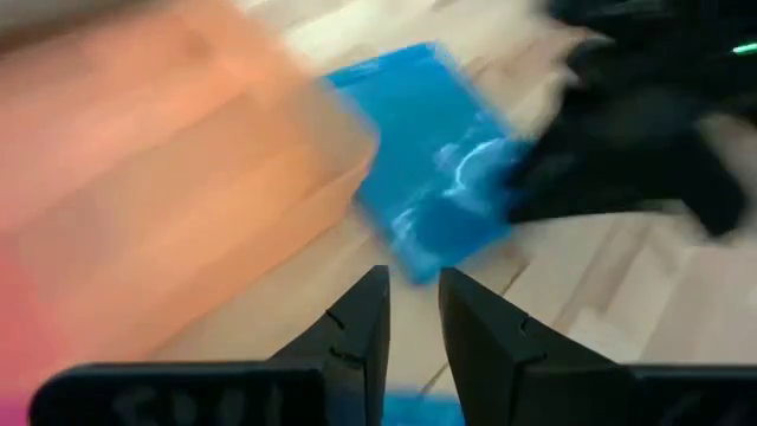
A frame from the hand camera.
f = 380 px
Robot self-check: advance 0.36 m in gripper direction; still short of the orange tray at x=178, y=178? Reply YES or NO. NO
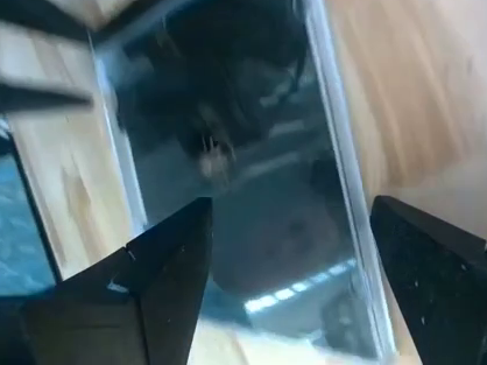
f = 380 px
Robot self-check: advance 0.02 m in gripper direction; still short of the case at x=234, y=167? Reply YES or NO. YES
